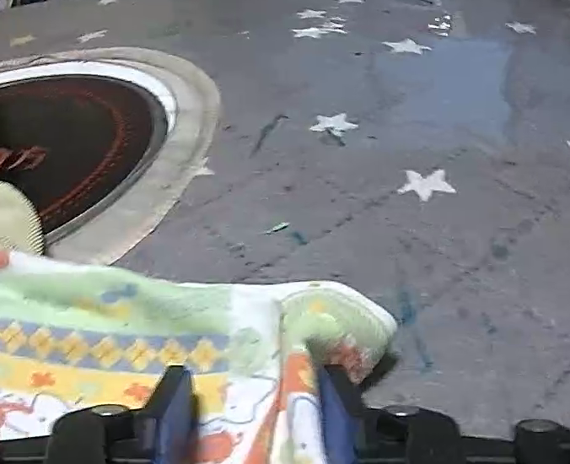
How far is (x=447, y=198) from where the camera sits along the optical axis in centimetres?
25.1

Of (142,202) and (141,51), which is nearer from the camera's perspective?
(142,202)

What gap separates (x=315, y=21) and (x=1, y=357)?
360mm

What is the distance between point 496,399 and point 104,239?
0.162m

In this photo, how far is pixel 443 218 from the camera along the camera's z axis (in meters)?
0.240

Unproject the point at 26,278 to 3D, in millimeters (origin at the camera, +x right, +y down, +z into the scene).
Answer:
(-83, 15, 191)

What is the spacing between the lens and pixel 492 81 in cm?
34.2

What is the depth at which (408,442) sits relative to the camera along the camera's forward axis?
0.086 m

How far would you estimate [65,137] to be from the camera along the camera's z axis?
0.335 m

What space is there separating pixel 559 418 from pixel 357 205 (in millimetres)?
121

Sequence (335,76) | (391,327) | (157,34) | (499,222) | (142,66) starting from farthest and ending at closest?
(157,34) → (142,66) → (335,76) → (499,222) → (391,327)

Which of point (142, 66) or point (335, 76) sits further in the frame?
point (142, 66)

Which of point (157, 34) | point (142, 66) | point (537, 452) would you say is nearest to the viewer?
point (537, 452)

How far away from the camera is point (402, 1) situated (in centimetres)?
47.9

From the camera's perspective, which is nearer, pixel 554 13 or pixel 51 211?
pixel 51 211

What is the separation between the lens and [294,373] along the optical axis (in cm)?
14.3

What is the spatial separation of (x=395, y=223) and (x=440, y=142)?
0.070 m

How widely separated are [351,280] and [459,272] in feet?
0.127

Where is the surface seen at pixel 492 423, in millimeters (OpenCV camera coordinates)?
(58, 53, 162)

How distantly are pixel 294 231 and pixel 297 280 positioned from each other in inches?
1.12

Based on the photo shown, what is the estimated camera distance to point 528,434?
87 millimetres

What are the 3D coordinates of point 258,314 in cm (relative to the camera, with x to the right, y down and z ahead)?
(-0.7, 2.1, 16.2)

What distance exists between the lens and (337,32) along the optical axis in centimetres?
42.6
